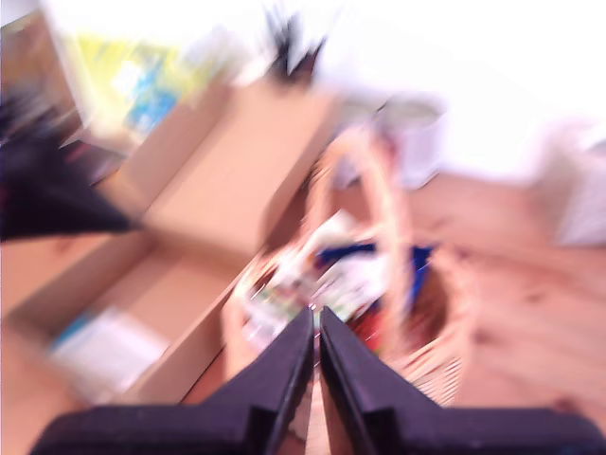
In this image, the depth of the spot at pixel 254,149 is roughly 62.2 cm.
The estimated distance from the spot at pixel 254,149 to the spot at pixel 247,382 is 56.0 cm.
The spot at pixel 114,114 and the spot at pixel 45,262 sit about 40.4 cm from each other.
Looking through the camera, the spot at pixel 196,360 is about 43.9 cm away.
